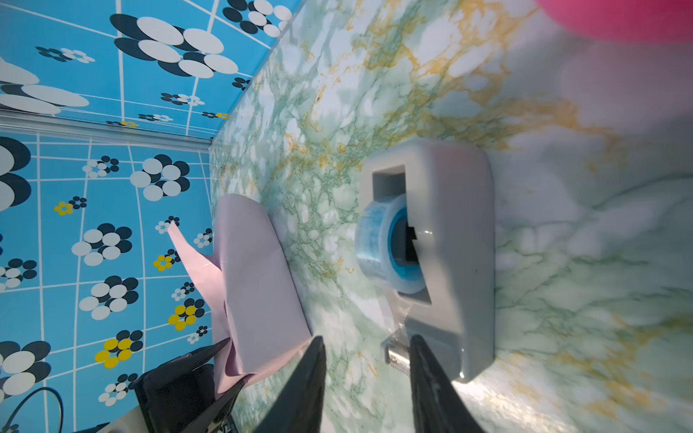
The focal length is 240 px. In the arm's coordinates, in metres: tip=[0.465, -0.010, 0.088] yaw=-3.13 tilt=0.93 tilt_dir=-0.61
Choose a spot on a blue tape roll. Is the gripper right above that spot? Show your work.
Blue tape roll: pixel (402, 277)
Spot straight below the gripper: (428, 315)
Error right in the picture: about 0.000 m
Error up in the picture: about 0.022 m
Picture right, in the arm's axes = (cos(yaw), sin(yaw)) = (cos(-3.13), sin(-3.13)) = (-1.000, -0.012)
Picture up, in the arm's axes = (-sin(yaw), cos(yaw)) = (0.012, -1.000)
Move = error right * picture right + error up * picture up = 0.000 * (-1.000, -0.012) + 0.022 * (0.012, -1.000) = (0.000, -0.022) m
Target = tip + move = (0.465, -0.010) + (0.000, -0.022) = (0.465, -0.032) m
Distance to move = sqrt(0.000^2 + (-0.022)^2) = 0.022 m
Lined up (within 0.02 m)? 0.022 >= 0.02, so no
